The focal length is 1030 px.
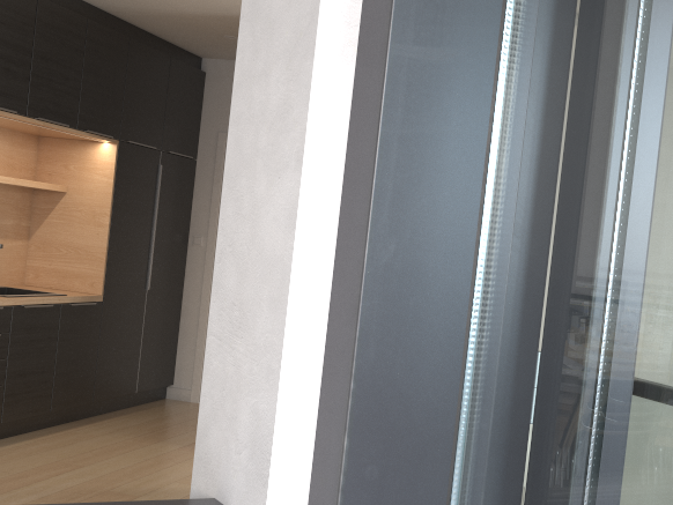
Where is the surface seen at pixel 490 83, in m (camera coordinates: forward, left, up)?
(0.98, -0.15, 0.16)

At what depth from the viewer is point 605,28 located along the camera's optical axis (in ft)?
2.81

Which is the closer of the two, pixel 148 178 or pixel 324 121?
pixel 324 121

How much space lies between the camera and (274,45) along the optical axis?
3.43ft

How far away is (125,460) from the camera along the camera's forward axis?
5.95 metres

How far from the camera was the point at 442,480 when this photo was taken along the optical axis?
3.23 ft

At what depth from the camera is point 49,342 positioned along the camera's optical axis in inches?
255

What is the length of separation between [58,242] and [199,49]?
1.81 metres

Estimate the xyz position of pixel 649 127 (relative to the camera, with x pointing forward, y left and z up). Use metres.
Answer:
(0.80, -0.25, 0.10)

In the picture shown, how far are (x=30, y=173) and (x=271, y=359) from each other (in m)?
6.50

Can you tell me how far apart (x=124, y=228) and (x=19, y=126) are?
1.04m

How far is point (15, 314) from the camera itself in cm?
613

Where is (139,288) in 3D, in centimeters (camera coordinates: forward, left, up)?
(750, 141, -26)

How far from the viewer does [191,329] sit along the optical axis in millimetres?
8164

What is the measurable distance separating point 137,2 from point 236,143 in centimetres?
559

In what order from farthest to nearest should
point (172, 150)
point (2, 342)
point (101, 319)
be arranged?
point (172, 150) → point (101, 319) → point (2, 342)

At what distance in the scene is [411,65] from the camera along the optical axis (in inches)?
37.1

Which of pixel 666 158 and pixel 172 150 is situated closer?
pixel 666 158

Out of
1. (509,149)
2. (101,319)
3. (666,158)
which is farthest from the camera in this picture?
(101,319)

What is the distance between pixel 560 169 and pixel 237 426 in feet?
1.36

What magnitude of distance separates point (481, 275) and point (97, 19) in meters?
6.17

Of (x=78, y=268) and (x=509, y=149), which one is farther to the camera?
(x=78, y=268)

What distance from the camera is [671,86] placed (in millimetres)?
782
